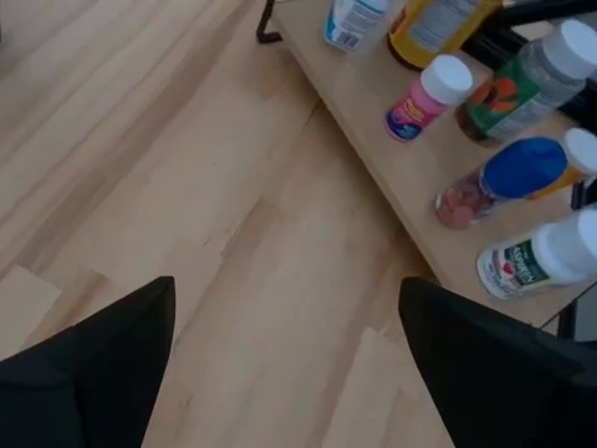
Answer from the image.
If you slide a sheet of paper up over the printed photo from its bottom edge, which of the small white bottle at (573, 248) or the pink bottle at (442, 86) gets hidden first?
the small white bottle

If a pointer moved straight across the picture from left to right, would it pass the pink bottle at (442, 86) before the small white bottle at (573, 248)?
yes

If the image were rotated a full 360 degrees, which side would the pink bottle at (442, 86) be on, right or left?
right

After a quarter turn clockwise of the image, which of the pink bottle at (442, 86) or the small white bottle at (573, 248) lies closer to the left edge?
the small white bottle

